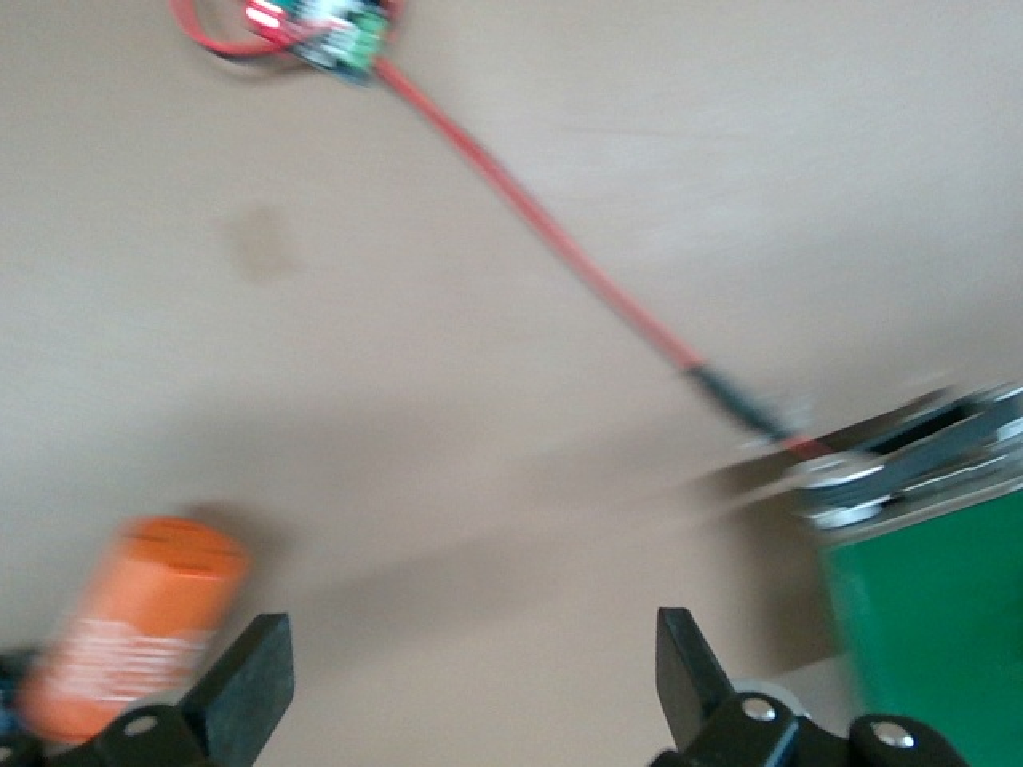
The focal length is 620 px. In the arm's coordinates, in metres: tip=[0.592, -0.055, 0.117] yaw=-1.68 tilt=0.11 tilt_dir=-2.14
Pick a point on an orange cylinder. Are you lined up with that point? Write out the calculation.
Orange cylinder: pixel (136, 644)
Where the gripper would land: (468, 488)
Gap right in the image ≈ -0.135 m
Gap up in the image ≈ -0.048 m
Image right, in the arm's axes = (cos(yaw), sin(yaw)) = (cos(-1.68), sin(-1.68)) = (-0.109, -0.994)
Image up, in the arm's axes = (-sin(yaw), cos(yaw)) = (0.994, -0.109)
Move = gap right × image right + gap up × image up = -0.135 × (-0.109, -0.994) + (-0.048) × (0.994, -0.109) = (-0.033, 0.139) m
New position = tip + move = (0.592, -0.055) + (-0.033, 0.139) = (0.559, 0.084) m
Distance to move = √((-0.033)² + 0.139²) = 0.143 m
Lined up (within 0.02 m)? 0.143 ≥ 0.02, so no
